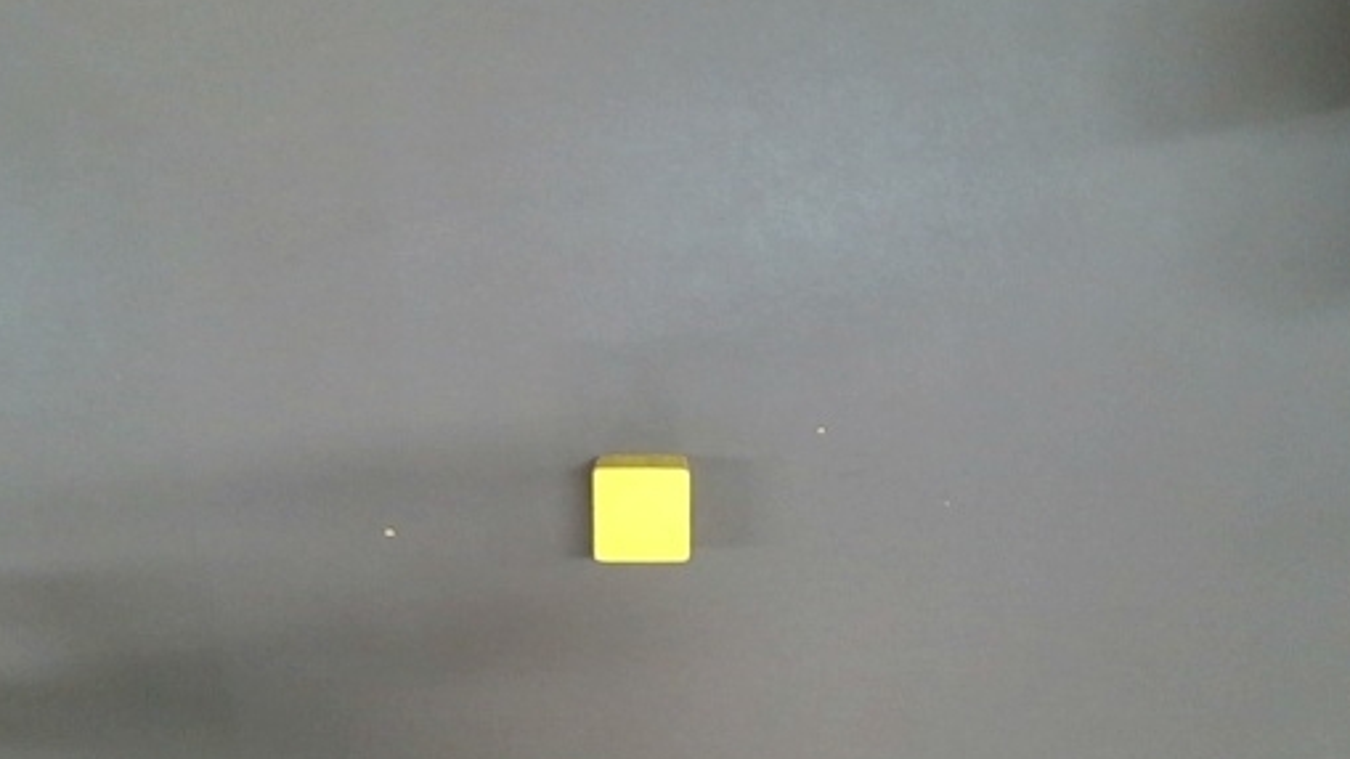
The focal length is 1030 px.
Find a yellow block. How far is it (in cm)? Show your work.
Location: (640, 494)
Endpoints: (641, 457), (641, 561)
Apparent size = 561 − 457 = 104 px
Real size ≈ 5.3 cm
Distance from the camera = focal length × real size ÷ apparent size = 1030 × 5.3 ÷ 104 = 52.5 cm
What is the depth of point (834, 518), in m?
0.57
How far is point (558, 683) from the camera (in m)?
0.60
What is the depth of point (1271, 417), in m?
0.56
